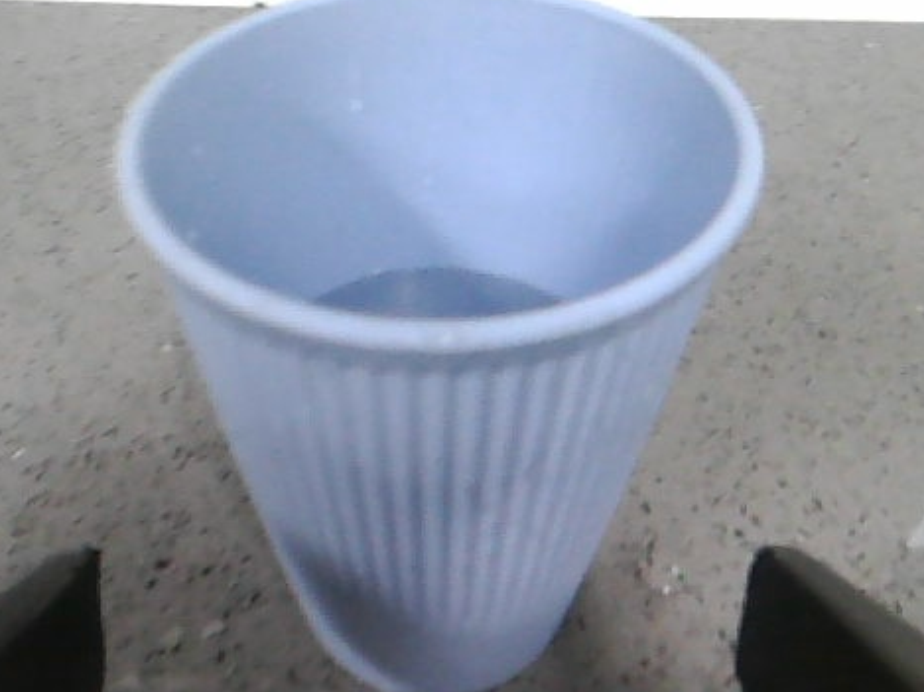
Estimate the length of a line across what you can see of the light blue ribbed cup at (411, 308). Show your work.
Actual size ≈ 7.6 cm
Opposite edges: (120, 177), (655, 419)
Size in the image = √((655 - 120)² + (419 - 177)²) = 587 px
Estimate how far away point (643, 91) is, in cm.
14.4
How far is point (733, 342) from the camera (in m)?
0.253
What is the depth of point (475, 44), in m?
0.156
